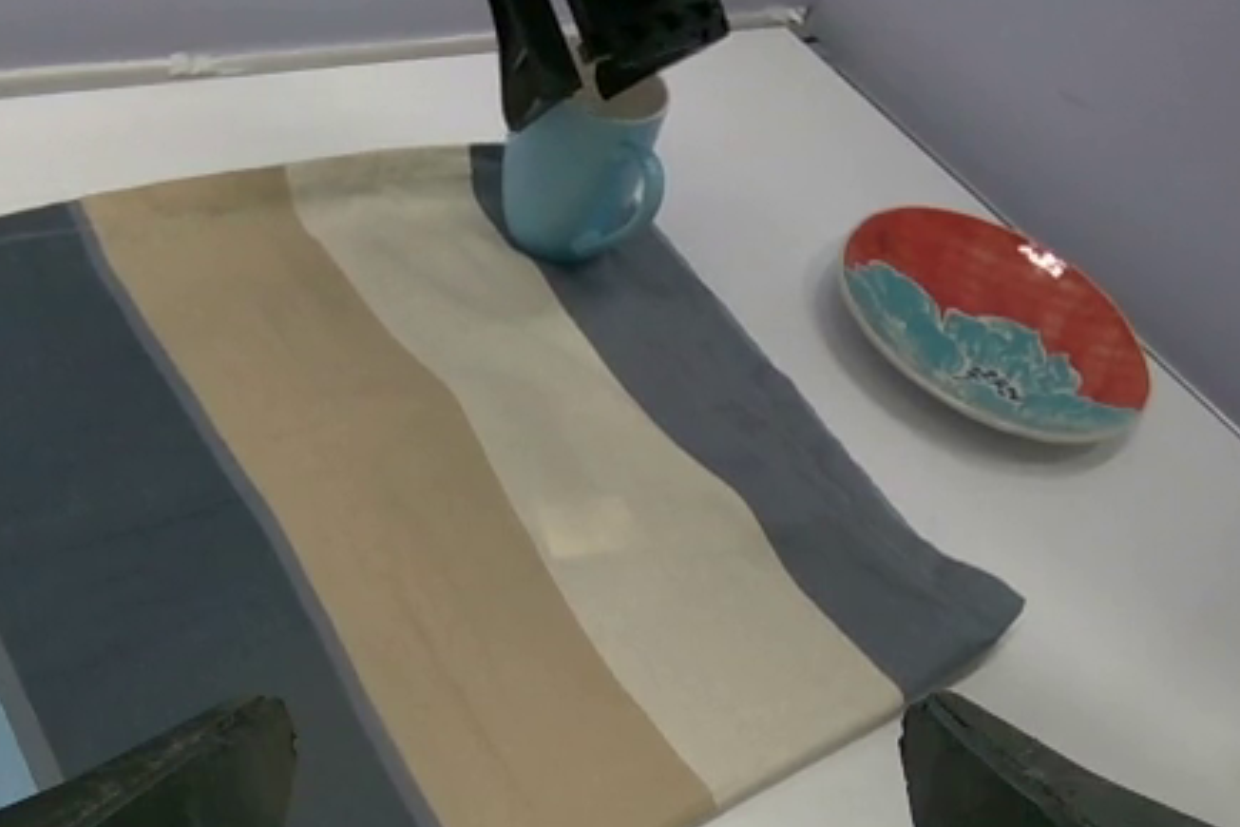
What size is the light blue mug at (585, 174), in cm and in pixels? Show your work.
Physical size ≈ 9.1 cm
Edges: (585, 89), (585, 258)
Size in the image = 258 - 89 = 169 px
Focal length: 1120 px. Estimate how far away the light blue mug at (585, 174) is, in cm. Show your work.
Depth = focal length * physical size / size in the image = 1120 * 9.1 / 169 = 60.3 cm
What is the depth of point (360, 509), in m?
0.488
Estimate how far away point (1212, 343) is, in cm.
80.2
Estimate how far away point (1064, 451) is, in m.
0.679
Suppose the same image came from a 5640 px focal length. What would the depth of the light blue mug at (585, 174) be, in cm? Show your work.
Depth = focal length * physical size / size in the image = 5640 * 9.1 / 169 = 303.7 cm
